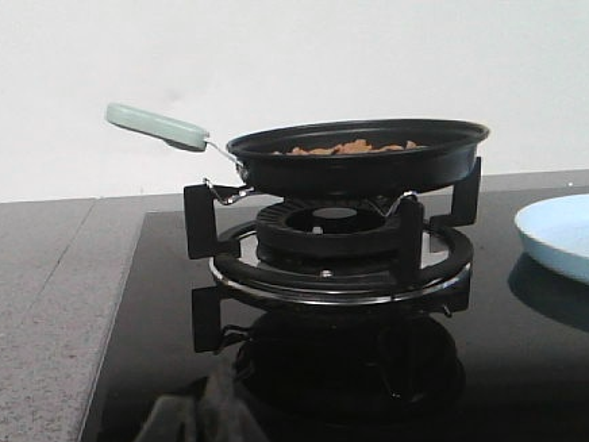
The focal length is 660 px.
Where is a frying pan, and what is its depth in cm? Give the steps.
Location: (442, 158)
Opposite edges: (236, 164), (475, 154)
Apparent span = √((475 - 236)² + (164 - 154)²) = 239 px
Actual span ≈ 14.3 cm
Distance = focal length · actual span / apparent span = 660 · 14.3 / 239 = 39.5 cm
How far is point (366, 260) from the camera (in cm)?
42.1
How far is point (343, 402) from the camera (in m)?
0.30
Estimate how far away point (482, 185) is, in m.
0.69
